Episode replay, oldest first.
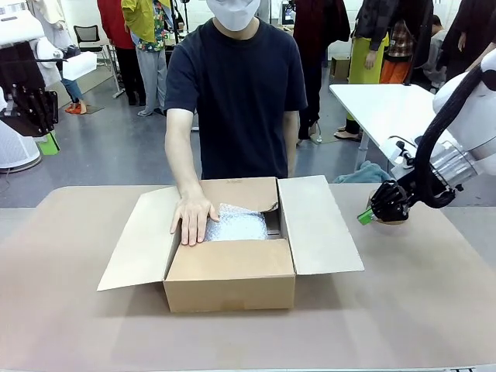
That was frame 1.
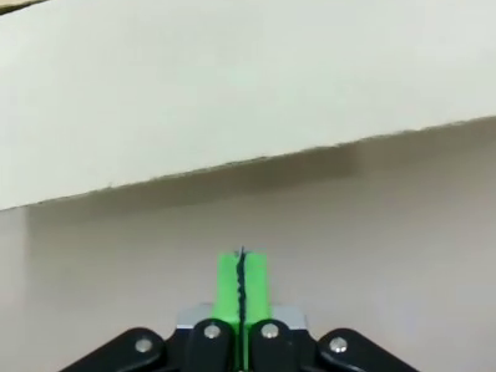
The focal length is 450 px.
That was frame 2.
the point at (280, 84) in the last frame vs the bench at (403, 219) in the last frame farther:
The bench at (403, 219) in the last frame
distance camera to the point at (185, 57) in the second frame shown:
0.190 meters
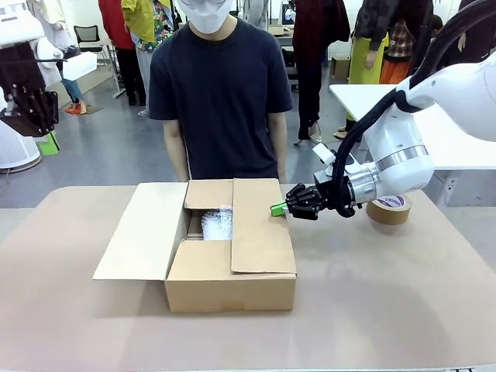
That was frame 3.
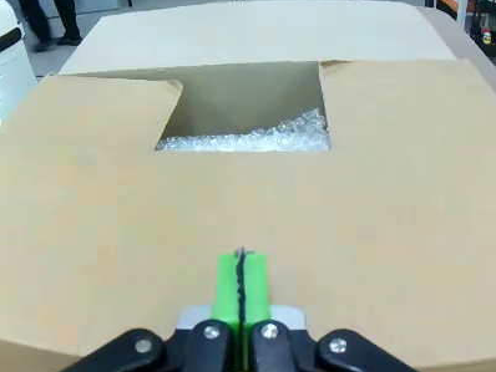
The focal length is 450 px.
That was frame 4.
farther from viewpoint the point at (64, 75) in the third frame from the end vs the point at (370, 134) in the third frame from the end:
The point at (64, 75) in the third frame from the end
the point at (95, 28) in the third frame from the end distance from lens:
0.205 meters
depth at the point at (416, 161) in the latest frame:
0.221 meters
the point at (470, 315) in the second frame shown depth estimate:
0.244 meters
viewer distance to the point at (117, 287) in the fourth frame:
0.160 meters
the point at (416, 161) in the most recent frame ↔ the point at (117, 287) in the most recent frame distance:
0.157 meters
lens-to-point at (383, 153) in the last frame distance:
0.228 meters
